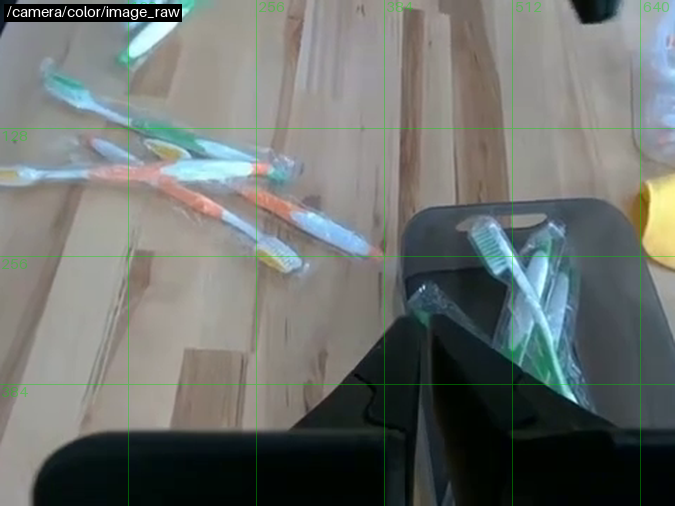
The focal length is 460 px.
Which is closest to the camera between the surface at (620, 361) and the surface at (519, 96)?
the surface at (620, 361)
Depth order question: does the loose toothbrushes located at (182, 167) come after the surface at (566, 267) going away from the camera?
yep
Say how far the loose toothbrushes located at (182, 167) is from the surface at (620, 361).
0.316 metres
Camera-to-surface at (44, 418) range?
0.274 metres
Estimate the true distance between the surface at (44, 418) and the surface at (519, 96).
0.413 metres
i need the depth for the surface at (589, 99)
0.384 metres
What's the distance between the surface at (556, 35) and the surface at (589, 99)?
0.077 metres
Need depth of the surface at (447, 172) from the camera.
0.349 metres
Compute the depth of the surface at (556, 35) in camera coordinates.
0.412 metres
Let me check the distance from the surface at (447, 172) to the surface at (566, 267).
0.125 metres
